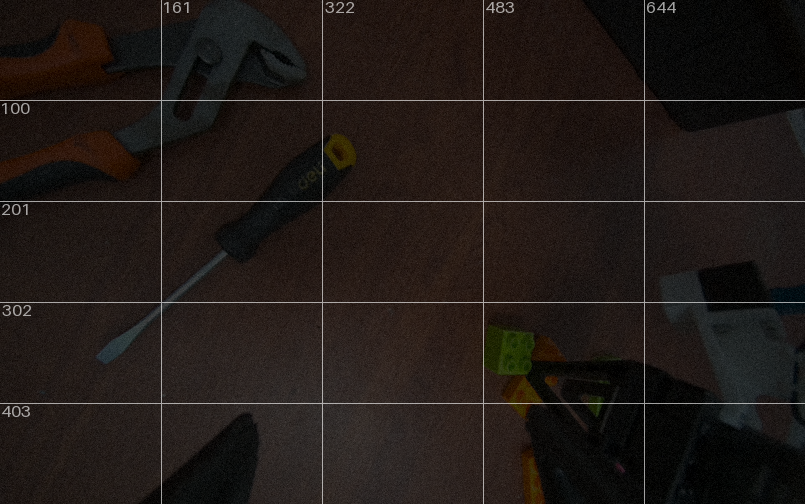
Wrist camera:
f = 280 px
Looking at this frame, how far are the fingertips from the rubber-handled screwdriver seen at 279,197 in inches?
About 4.7 inches

